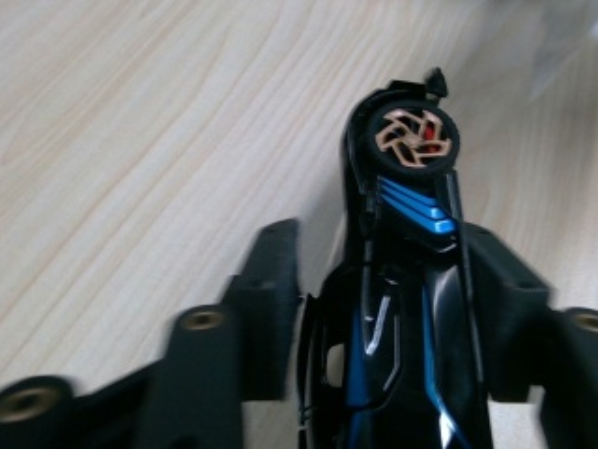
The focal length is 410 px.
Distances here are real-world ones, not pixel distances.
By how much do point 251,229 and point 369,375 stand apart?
0.094 m

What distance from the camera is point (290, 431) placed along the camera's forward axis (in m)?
0.123

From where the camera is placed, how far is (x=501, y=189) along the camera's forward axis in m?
0.153

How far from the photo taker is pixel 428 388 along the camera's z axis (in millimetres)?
70

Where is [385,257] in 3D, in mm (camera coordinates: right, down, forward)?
(18, 7, 83)

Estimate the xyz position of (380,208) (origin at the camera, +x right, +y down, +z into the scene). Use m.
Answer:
(0.018, -0.003, 0.088)

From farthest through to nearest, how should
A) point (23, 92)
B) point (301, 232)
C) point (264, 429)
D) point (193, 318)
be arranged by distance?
point (23, 92) → point (301, 232) → point (264, 429) → point (193, 318)

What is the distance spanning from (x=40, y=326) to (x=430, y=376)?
0.456 feet

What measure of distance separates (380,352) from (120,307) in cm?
10.9

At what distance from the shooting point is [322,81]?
187mm

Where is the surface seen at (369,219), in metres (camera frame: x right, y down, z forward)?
(0.015, -0.001, 0.088)

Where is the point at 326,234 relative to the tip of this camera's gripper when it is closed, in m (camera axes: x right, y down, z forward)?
(-0.010, -0.004, 0.041)

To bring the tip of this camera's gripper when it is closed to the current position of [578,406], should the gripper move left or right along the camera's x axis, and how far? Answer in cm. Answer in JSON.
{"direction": "right", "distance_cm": 1.9}

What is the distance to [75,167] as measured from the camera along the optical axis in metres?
0.180

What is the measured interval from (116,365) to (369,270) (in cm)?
10.2

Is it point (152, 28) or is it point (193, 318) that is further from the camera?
point (152, 28)

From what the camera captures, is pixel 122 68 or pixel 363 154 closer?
pixel 363 154

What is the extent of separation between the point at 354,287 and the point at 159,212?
0.352 ft

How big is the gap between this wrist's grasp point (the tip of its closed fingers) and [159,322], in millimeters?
80

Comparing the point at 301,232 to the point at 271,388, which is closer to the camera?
the point at 271,388

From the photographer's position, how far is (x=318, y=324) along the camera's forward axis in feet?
0.284

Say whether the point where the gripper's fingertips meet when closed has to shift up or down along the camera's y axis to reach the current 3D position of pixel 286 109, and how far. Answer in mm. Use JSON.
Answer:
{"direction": "up", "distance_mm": 59}

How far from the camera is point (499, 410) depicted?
0.106m

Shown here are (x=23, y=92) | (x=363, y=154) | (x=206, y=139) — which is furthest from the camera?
(x=23, y=92)

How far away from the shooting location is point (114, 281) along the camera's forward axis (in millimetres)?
154

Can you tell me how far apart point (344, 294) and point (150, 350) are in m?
0.087

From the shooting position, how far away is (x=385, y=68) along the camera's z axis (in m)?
0.188
